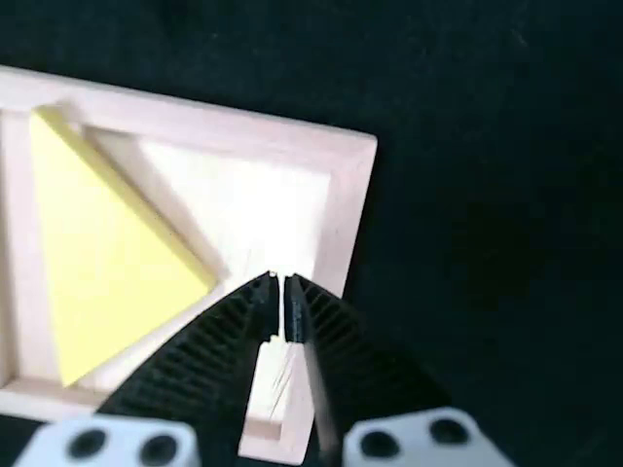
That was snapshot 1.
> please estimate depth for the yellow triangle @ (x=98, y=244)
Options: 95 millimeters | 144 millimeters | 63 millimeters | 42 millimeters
144 millimeters
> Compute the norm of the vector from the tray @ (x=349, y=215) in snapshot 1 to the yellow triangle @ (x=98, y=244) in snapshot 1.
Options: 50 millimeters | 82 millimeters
82 millimeters
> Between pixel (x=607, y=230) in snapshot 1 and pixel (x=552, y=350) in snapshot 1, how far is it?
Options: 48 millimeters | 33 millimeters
48 millimeters
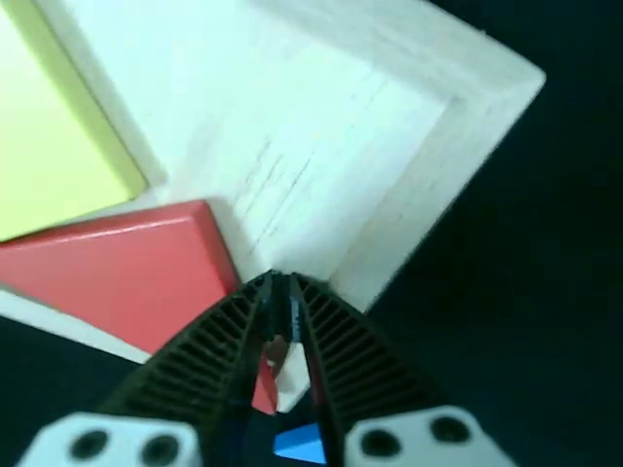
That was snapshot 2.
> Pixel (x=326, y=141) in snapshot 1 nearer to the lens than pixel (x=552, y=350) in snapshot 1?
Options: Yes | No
Yes
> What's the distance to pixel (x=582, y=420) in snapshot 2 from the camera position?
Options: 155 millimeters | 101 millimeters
155 millimeters
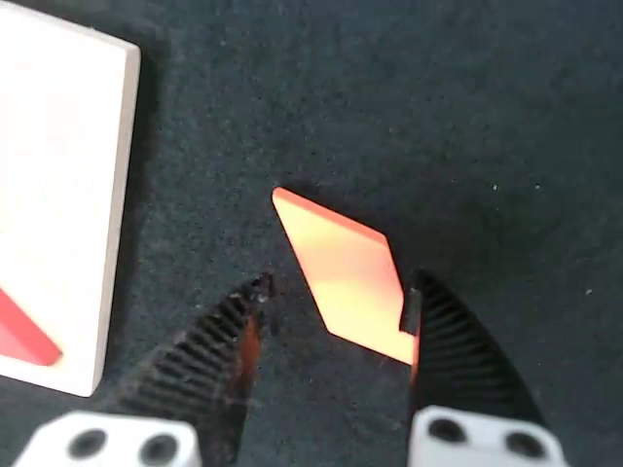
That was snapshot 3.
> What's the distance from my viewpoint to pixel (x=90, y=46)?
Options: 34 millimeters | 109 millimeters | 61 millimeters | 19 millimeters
109 millimeters
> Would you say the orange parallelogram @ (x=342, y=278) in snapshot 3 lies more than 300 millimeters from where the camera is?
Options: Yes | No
No
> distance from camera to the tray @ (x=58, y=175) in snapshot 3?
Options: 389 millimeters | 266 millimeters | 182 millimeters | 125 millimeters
125 millimeters
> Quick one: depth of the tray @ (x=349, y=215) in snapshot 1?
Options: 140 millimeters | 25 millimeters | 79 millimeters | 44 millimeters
140 millimeters
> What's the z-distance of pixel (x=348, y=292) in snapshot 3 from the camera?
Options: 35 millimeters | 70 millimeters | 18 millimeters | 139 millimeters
139 millimeters
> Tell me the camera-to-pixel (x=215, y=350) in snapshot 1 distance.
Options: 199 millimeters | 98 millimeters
98 millimeters
